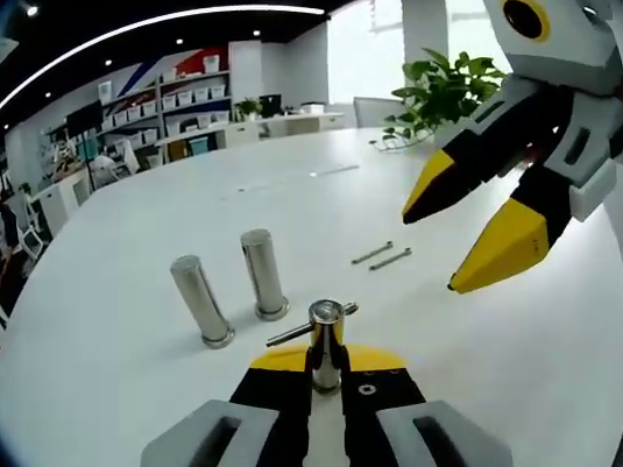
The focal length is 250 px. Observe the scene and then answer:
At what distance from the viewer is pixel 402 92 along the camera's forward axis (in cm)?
65.2

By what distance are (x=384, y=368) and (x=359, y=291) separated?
0.374ft

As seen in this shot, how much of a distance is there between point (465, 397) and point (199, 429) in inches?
5.46

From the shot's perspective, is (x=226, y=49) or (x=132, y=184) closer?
(x=132, y=184)

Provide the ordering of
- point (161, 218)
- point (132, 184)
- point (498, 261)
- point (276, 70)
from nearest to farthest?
point (498, 261), point (161, 218), point (132, 184), point (276, 70)

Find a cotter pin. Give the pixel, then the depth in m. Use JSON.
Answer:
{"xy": [308, 327], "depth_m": 0.094}

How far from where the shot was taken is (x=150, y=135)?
3717 mm

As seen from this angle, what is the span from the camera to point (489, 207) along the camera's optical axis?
0.316 meters

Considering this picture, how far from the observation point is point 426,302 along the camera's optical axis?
0.568ft

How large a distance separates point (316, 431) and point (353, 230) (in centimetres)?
21.4

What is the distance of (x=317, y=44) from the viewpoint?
374.8 cm

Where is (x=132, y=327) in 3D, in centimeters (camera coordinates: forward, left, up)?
(15.9, 15.4, -7.9)

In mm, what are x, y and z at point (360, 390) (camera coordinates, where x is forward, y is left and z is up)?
(67, -15, -51)

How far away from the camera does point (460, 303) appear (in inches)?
6.55

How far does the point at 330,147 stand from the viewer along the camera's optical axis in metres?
0.743

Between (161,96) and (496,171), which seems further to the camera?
(161,96)

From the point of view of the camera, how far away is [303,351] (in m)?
0.094

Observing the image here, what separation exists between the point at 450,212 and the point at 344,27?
4.381 metres
